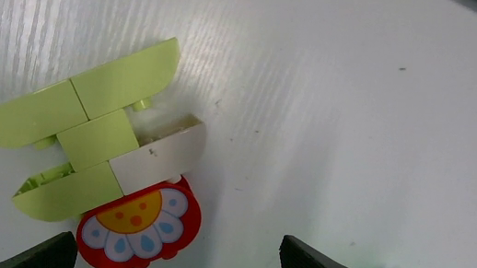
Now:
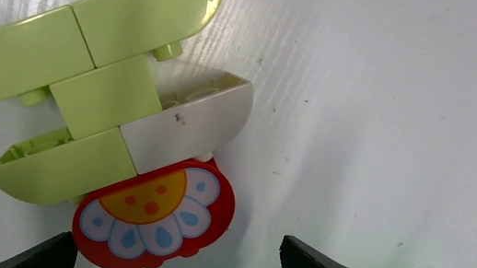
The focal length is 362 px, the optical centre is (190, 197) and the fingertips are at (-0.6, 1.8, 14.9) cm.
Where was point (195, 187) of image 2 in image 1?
[168, 203]
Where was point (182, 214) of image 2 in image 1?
[160, 224]
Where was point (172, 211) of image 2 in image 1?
[152, 222]
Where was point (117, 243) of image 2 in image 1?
[111, 249]
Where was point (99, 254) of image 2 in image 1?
[98, 259]
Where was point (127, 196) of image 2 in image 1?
[117, 212]
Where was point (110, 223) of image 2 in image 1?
[105, 234]
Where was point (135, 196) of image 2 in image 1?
[123, 212]
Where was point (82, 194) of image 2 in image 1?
[83, 213]
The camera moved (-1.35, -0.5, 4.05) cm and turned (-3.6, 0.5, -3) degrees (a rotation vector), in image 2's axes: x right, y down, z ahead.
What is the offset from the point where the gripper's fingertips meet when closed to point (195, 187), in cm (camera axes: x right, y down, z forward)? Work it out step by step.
Same point in image 1: (168, 203)
Lens distortion: small
Corrected for the turn = (168, 203) rotated by (3.6, -0.5, 3) degrees = (165, 179)
Disparity in x = 165 - 195 = -30 px
Pixels from centre = 165 - 190 = -25 px
Depth = (focal length * move right - pixels from centre * move ahead) / disparity = (362 * (-1.35) - (-25) * 4.05) / (-30) = (-488.7 - (-101.25)) / (-30) = -387.45 / (-30) = 12.9 cm
Right of the camera = (x - centre x) * depth / focal length = (195 - 190) * 12.9 / 362 = 0.2 cm
Down from the camera = (y - centre y) * depth / focal length = (187 - 197) * 12.9 / 362 = -0.4 cm
From the fingertips = (right, down, depth) - fingertips = (0.2, -0.4, 12.9) - (-0.6, 1.8, 14.9) = (0.8, -2.2, -2.0) cm
Between the fingers? no
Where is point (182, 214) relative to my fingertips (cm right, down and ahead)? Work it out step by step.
Same point in image 1: (160, 224)
Lens distortion: small
Corrected for the turn = (160, 224) rotated by (3.6, -0.5, 3) degrees = (156, 200)
Disparity in x = 156 - 182 = -26 px
Pixels from centre = 156 - 190 = -34 px
Depth = (focal length * move right - pixels from centre * move ahead) / disparity = (362 * (-1.35) - (-34) * 4.05) / (-26) = (-488.7 - (-137.7)) / (-26) = -351 / (-26) = 13.5 cm
Right of the camera = (x - centre x) * depth / focal length = (182 - 190) * 13.5 / 362 = -0.3 cm
Down from the camera = (y - centre y) * depth / focal length = (214 - 197) * 13.5 / 362 = 0.6 cm
From the fingertips = (right, down, depth) - fingertips = (-0.3, 0.6, 13.5) - (-0.6, 1.8, 14.9) = (0.3, -1.2, -1.4) cm
Between the fingers? no
